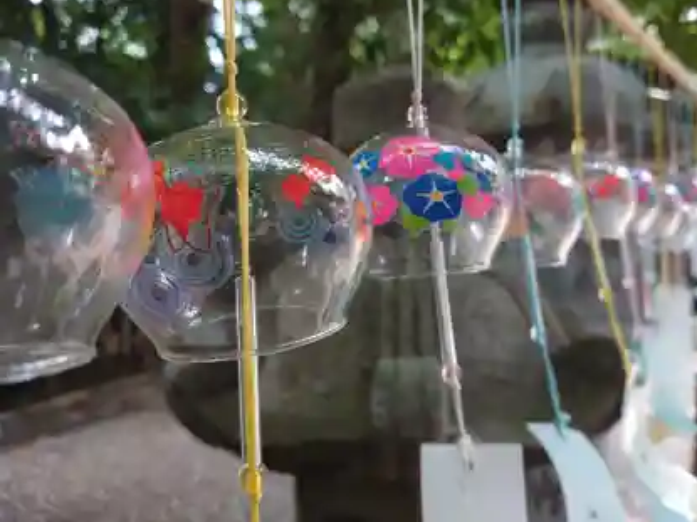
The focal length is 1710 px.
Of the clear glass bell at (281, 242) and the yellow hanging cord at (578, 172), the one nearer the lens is the clear glass bell.
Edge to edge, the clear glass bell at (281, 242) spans 0.08 metres.
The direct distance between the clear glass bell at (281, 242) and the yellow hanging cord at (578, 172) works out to 0.33 metres.
